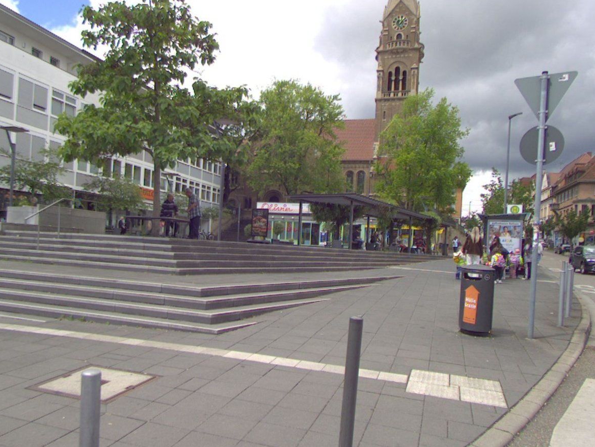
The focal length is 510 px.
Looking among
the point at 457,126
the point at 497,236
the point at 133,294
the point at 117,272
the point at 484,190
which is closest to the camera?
the point at 133,294

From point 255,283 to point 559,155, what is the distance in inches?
212

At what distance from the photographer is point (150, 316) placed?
7675 mm

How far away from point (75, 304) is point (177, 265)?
2.97 metres

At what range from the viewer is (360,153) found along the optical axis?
80690 mm

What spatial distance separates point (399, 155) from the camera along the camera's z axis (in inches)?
2213

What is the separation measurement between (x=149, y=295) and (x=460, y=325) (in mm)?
5168

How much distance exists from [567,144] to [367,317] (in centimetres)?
395

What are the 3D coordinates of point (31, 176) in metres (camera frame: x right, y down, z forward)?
(-15.82, -2.72, 28.51)

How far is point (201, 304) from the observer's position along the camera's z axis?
7.93 meters

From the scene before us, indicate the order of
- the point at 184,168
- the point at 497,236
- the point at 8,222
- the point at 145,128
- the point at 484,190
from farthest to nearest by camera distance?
1. the point at 184,168
2. the point at 484,190
3. the point at 497,236
4. the point at 8,222
5. the point at 145,128

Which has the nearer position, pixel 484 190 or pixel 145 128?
pixel 145 128

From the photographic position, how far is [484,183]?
34411 mm

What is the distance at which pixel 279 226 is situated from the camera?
177 ft

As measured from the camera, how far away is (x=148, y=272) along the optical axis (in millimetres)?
10300

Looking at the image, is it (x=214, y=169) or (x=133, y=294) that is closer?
(x=133, y=294)

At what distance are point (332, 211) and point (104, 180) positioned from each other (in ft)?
58.6

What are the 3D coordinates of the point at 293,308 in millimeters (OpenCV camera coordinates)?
(-102, 1483, 9182)

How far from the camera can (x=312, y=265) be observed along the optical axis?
1582 cm

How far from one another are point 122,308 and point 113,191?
35.2 m

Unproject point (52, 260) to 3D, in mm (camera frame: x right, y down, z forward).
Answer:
(-5827, 837, 11406)

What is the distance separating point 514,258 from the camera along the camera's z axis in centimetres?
2099

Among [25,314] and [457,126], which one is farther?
[457,126]
